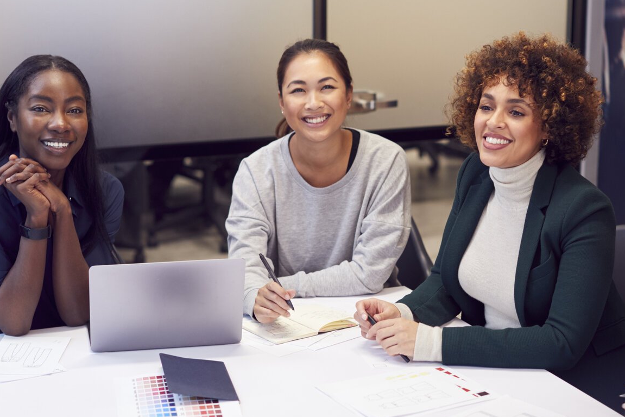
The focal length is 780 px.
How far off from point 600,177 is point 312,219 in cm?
204

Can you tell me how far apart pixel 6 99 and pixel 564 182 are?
1487 mm

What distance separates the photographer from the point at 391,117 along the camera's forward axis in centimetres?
348

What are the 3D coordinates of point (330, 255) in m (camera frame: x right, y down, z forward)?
(0.06, 0.14, 2.36)

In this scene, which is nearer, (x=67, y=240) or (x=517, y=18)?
(x=67, y=240)

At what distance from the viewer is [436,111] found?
356 centimetres

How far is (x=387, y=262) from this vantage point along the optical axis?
2222 mm

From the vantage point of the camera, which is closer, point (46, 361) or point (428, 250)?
point (46, 361)

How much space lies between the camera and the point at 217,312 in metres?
1.79

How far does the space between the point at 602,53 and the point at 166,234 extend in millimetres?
2187

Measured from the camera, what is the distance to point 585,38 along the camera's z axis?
3737 mm

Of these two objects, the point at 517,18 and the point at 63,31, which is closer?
the point at 63,31

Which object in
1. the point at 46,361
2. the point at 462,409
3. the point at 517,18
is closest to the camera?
the point at 462,409

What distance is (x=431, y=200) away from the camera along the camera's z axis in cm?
365

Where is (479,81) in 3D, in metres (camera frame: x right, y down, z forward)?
(0.43, -0.33, 1.99)

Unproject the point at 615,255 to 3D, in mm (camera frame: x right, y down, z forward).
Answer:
(835, 130, 2114)

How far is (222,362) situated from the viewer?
169 cm

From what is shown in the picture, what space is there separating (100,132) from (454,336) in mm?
1899

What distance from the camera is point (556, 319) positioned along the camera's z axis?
1.70m

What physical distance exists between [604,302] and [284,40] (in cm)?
198

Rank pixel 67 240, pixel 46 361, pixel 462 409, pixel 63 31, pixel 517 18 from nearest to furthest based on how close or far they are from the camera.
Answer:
pixel 462 409 → pixel 46 361 → pixel 67 240 → pixel 63 31 → pixel 517 18

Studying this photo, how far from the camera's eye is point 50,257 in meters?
2.11

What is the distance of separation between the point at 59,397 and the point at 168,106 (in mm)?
1789
